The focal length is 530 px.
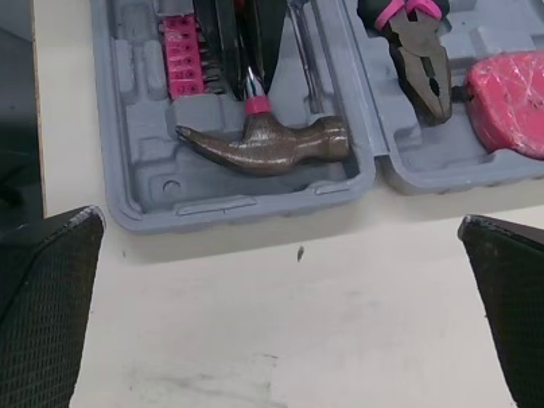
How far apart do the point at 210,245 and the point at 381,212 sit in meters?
0.08

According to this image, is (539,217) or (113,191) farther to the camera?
(539,217)

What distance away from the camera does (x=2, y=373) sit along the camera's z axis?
59 mm

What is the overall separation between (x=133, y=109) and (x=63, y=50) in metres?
0.06

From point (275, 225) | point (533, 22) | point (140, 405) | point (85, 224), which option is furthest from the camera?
point (533, 22)

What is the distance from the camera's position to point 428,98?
25.2 centimetres

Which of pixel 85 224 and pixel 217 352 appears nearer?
pixel 85 224

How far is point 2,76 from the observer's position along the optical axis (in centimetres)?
36.9

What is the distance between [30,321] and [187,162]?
0.18m

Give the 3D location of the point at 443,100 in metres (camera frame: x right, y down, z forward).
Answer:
(0.082, -0.049, 0.253)

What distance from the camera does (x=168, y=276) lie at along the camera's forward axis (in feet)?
0.77

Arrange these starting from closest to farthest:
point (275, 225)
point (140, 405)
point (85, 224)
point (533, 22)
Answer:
point (85, 224), point (140, 405), point (275, 225), point (533, 22)

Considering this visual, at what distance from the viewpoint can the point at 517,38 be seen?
26.9cm

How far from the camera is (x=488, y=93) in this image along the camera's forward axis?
0.26 metres

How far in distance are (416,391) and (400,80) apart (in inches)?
5.66

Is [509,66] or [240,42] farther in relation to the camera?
[509,66]

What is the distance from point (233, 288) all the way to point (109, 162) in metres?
0.08

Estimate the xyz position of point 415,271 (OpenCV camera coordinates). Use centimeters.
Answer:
(6.6, 3.1, 24.8)

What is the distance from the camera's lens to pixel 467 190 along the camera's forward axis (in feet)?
0.86

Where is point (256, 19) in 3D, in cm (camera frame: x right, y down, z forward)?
(-0.7, -7.8, 22.2)

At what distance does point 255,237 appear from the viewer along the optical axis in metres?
0.24

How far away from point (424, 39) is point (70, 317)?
23.3cm

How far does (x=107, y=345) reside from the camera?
22.5 centimetres
